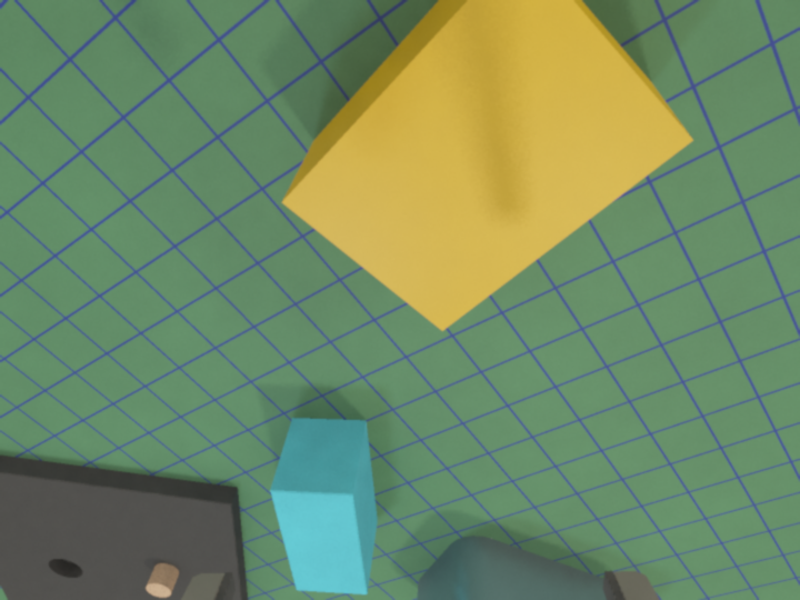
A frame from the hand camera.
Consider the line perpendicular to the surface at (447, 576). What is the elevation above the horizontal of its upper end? Approx. 0 degrees
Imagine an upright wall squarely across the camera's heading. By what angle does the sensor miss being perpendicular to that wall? Approx. 36 degrees
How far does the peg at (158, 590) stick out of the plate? Approx. 1 centimetre
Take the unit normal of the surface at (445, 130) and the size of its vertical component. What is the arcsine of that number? Approx. 90 degrees
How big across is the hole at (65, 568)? Approx. 2 centimetres
